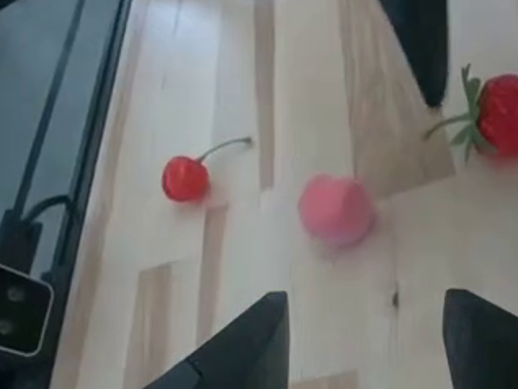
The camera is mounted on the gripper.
**Which of the small pink fruit at [335, 206] or the cherry at [187, 175] could be slid right, as the camera sees it, without getting any closer to the other?**
The small pink fruit

**In a mirror-image copy of the picture, is the red strawberry at [513, 128] farther right than the cherry at [187, 175]?**
No

**Would a robot that believes the red strawberry at [513, 128] is further right than the small pink fruit at [335, 206] in this view be mistaken?**
No

